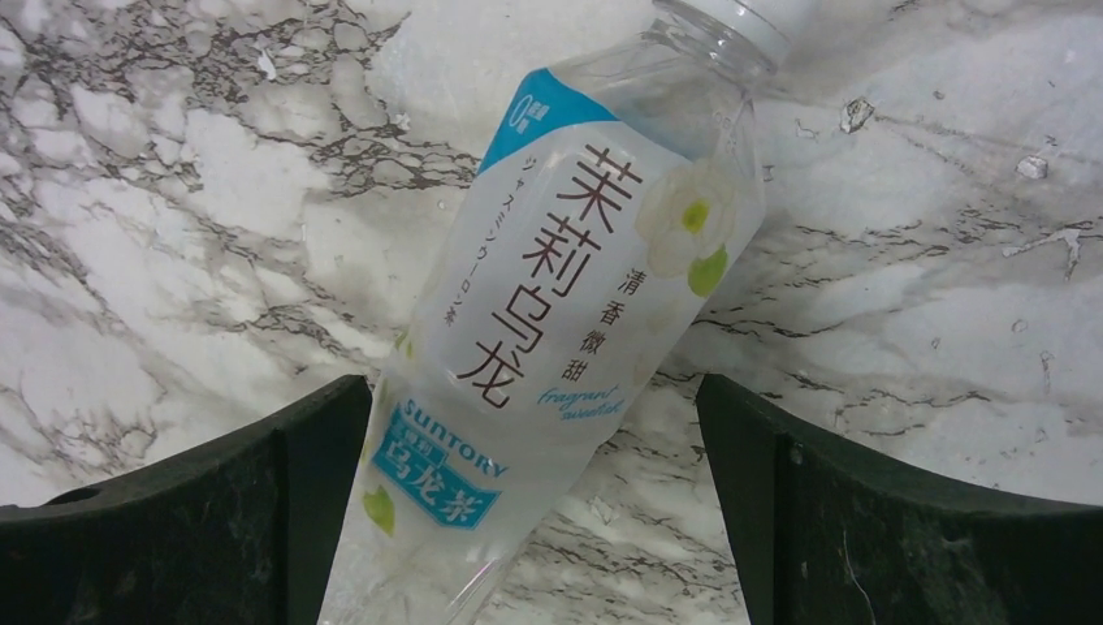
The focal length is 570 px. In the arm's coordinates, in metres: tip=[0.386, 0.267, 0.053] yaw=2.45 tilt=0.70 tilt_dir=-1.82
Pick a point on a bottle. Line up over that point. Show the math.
Bottle: at (606, 224)
Spot straight below the gripper: (529, 385)
Offset right in the picture: about 0.027 m
Offset up in the picture: about 0.046 m
Picture right, in the arm's axes = (cos(yaw), sin(yaw)) = (cos(2.45), sin(2.45)) = (-0.770, 0.638)
Picture up, in the arm's axes = (-sin(yaw), cos(yaw)) = (-0.638, -0.770)
Move = offset right * picture right + offset up * picture up = 0.027 * (-0.770, 0.638) + 0.046 * (-0.638, -0.770) = (-0.050, -0.018) m
Goal = tip + move = (0.386, 0.267) + (-0.050, -0.018) = (0.336, 0.249) m
Distance to move = sqrt((-0.050)^2 + (-0.018)^2) = 0.053 m
Lined up already (within 0.02 m)? 0.053 >= 0.02, so no
